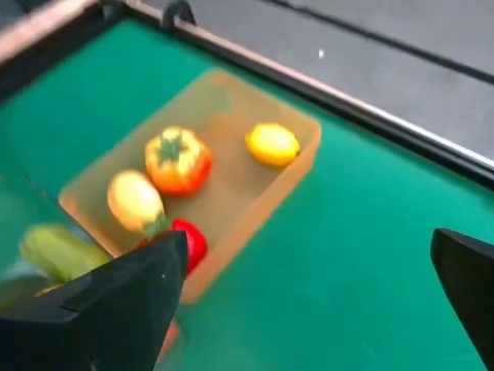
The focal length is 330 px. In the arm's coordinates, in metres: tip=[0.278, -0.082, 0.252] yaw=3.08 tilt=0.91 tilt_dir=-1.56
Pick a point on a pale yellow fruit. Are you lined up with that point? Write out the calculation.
Pale yellow fruit: pixel (134, 199)
Spot straight below the gripper: (319, 341)
Error right in the picture ≈ -0.198 m
Error up in the picture ≈ 0.140 m
Picture right, in the arm's axes = (cos(yaw), sin(yaw)) = (cos(3.08), sin(3.08)) = (-0.998, 0.062)
Picture up, in the arm's axes = (-sin(yaw), cos(yaw)) = (-0.062, -0.998)
Move = error right * picture right + error up * picture up = -0.198 * (-0.998, 0.062) + 0.140 * (-0.062, -0.998) = (0.189, -0.152) m
Goal = tip + move = (0.278, -0.082) + (0.189, -0.152) = (0.467, -0.234) m
Length of the move = sqrt(0.189^2 + (-0.152)^2) = 0.243 m
Lined up (within 0.02 m)? 0.243 >= 0.02, so no
